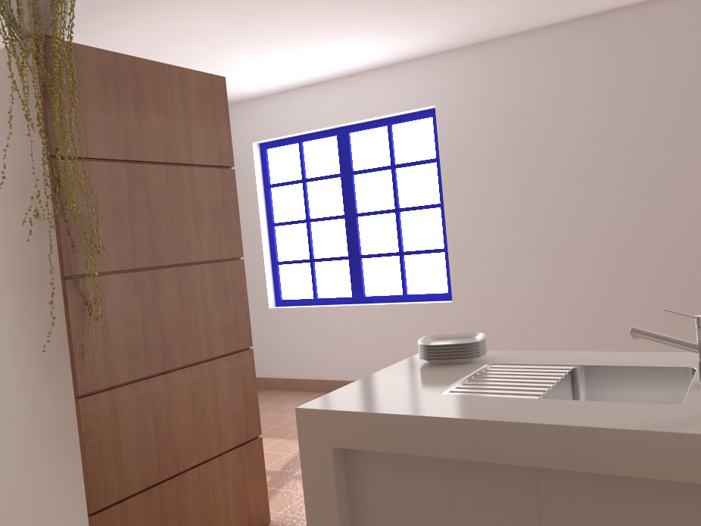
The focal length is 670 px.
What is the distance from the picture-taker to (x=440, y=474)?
165 cm

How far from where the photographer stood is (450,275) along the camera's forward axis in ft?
16.1

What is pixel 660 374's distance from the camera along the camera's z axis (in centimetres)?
189

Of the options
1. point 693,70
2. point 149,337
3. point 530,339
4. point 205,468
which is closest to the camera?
point 149,337

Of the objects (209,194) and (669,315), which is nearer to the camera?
(209,194)

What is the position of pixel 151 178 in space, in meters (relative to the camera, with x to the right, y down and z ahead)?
(-0.76, -0.32, 2.56)

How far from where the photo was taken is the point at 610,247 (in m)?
4.30

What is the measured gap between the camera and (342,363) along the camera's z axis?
545 centimetres

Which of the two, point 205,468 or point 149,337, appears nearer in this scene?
point 149,337

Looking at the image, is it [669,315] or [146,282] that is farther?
[669,315]

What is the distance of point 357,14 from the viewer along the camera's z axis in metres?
3.80

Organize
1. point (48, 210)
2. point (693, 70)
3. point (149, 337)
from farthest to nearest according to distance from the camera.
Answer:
1. point (693, 70)
2. point (149, 337)
3. point (48, 210)

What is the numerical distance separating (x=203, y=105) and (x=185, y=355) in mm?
1041

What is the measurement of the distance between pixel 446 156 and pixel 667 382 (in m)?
3.16

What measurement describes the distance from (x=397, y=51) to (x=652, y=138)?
1.77 m

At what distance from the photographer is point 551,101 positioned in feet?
14.5

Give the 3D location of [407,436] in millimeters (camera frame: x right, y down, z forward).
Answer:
(140, 423, 1637)

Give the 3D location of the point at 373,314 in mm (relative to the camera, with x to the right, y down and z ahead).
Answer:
(181, 404, 5262)

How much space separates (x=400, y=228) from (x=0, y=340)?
3.27 m

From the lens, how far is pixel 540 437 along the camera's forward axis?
1463mm

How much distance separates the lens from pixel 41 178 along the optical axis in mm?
2240

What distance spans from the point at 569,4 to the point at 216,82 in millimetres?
2297

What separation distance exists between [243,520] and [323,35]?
2.81 m
